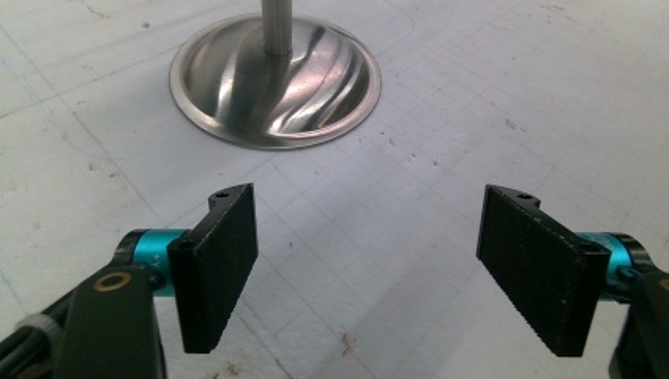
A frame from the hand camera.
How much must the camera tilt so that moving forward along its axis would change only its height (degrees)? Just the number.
34

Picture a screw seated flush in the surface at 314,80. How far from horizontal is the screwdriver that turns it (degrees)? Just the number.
86

